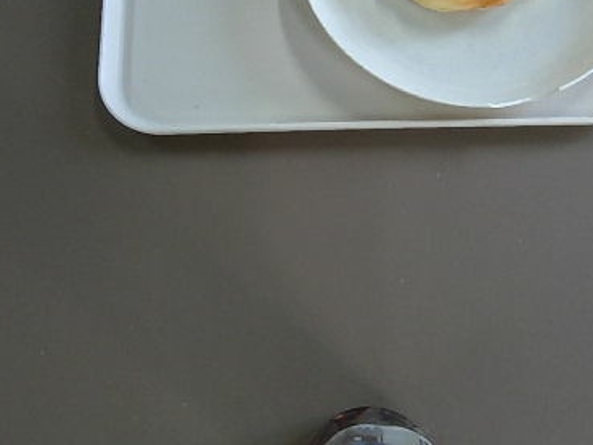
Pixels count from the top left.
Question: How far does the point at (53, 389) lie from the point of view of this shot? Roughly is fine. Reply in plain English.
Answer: It's 40 cm away.

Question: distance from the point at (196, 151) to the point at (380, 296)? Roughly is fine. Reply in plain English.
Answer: My estimate is 13 cm.

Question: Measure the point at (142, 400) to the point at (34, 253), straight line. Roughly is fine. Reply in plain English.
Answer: Roughly 10 cm in a straight line.

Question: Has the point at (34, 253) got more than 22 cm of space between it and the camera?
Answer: yes

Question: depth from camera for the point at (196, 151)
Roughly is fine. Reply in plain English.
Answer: I'd estimate 42 cm.

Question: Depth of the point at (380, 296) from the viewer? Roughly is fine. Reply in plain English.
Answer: Approximately 40 cm.

